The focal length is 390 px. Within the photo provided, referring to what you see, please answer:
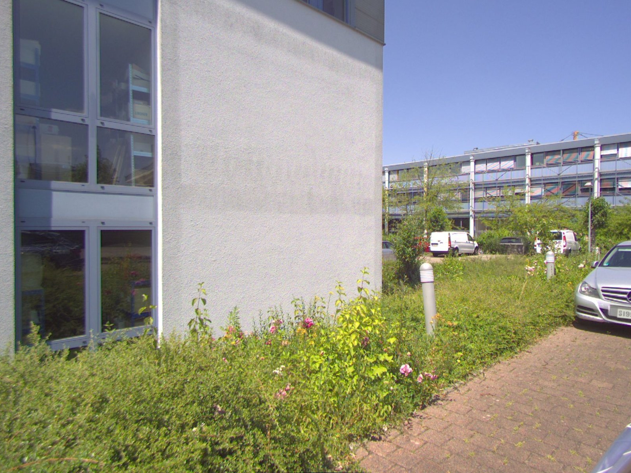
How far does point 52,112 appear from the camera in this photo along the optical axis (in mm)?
5657

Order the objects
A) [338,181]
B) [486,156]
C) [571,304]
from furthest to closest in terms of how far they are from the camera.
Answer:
[486,156]
[338,181]
[571,304]

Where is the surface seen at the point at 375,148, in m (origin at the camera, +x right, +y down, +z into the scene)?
(1.54, -2.17, 10.00)

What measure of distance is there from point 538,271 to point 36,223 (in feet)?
31.1

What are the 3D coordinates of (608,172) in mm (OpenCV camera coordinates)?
(26970, -5674, 35294)

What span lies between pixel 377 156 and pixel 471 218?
124 ft

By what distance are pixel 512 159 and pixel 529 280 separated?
38788 mm

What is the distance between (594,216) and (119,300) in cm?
2694

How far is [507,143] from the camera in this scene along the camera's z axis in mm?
48516

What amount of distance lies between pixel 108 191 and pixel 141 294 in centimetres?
173

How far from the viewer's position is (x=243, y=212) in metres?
7.53

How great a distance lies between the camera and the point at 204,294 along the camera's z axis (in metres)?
7.04

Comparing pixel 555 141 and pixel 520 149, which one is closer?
pixel 555 141

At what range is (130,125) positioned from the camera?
6.34m

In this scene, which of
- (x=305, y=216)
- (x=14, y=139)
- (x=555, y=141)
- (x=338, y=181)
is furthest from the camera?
(x=555, y=141)

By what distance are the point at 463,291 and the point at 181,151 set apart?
18.3 feet

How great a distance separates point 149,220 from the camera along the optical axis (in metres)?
6.55

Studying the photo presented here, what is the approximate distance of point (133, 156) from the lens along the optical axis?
273 inches

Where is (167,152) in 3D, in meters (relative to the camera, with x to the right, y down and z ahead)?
(-2.45, -1.34, 6.57)

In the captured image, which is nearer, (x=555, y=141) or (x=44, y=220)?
(x=44, y=220)

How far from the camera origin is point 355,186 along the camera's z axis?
31.4ft

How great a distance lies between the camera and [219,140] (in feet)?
23.5

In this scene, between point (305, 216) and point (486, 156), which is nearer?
point (305, 216)
